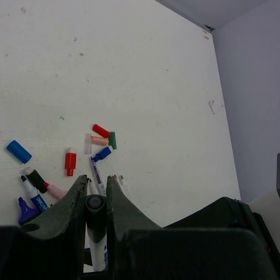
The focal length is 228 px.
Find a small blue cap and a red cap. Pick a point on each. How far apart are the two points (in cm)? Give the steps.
Small blue cap: pixel (103, 155), depth ≈ 37.3 cm
Red cap: pixel (70, 162), depth ≈ 33.4 cm
Gap across the image ≈ 4.7 cm
Depth gap = 37.3 - 33.4 = 3.9 cm
Total distance = √(gap across the image² + depth gap²) = √(4.7² + 3.9²) = 6.1 cm
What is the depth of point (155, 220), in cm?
44.1
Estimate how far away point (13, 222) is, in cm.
28.2
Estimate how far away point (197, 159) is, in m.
0.571
